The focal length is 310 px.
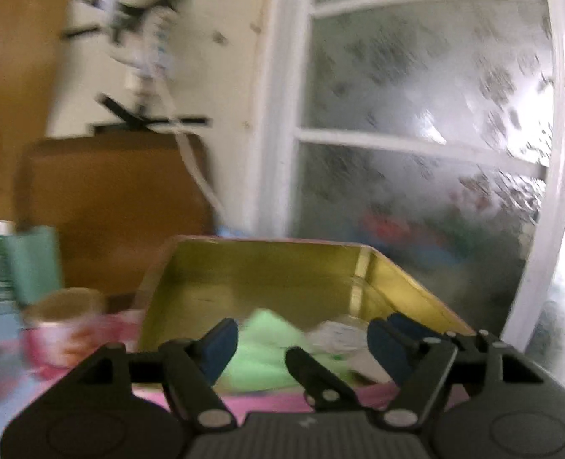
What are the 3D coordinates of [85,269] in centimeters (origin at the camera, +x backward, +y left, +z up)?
(-44.6, 33.1, -6.0)

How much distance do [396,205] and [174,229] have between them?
38.6cm

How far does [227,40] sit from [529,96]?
54.8 cm

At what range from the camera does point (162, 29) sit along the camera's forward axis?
413 mm

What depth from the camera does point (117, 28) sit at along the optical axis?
1.311 ft

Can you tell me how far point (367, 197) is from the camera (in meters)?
0.519

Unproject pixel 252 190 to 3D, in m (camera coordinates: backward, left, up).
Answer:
(-0.665, 0.064, 0.083)

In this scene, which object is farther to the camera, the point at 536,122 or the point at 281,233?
the point at 281,233

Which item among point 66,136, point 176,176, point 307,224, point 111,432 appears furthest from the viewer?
point 307,224

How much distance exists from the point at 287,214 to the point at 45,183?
477 mm

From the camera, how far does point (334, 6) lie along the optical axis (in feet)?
1.661

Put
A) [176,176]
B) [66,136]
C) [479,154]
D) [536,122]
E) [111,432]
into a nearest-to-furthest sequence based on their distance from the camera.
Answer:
[111,432], [536,122], [479,154], [66,136], [176,176]

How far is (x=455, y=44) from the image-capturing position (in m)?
0.356

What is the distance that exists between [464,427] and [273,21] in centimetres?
70.9

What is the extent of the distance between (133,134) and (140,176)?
0.240 feet

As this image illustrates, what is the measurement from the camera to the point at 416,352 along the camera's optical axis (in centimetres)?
9.3

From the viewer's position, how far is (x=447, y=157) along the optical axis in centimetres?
40.0

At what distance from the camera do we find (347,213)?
0.557 m

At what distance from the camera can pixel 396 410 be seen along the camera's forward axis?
57mm

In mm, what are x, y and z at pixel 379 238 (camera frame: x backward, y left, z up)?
(-511, -162, -14)

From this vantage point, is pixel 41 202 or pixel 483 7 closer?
pixel 483 7

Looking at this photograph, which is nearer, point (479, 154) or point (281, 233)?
point (479, 154)

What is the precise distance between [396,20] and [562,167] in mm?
359
